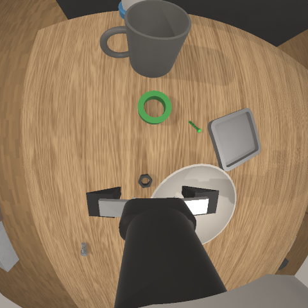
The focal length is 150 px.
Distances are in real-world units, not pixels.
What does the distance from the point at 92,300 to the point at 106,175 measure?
1.482 ft

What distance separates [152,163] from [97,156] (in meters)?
0.09

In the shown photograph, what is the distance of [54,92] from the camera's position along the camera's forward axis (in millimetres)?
198

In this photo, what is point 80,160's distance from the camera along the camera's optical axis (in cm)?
21.6

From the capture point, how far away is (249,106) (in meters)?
0.24

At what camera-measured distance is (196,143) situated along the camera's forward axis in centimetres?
23.2

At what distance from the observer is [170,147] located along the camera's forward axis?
0.23 meters

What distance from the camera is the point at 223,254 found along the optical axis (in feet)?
0.89

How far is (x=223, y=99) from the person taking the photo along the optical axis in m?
0.23

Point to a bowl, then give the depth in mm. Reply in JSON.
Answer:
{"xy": [203, 180], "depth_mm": 232}

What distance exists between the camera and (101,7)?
0.886ft

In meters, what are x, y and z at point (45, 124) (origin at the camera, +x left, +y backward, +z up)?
(0.190, -0.203, 0.054)

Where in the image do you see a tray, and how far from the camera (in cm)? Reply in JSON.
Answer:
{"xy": [234, 138], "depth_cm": 23.5}

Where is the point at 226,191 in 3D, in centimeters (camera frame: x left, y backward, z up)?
(-12.3, -21.8, -6.1)

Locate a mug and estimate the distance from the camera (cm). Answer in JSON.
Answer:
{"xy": [147, 48], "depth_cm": 13.1}

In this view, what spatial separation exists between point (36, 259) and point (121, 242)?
170.9cm

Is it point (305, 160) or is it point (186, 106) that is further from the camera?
point (305, 160)

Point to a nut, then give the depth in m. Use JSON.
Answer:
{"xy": [145, 184], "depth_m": 0.226}

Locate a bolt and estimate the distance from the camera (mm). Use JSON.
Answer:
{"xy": [195, 127], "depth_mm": 224}

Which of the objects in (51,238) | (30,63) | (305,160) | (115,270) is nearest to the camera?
(30,63)

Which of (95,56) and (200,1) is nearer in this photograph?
(95,56)

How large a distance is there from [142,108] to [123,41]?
14.1 centimetres
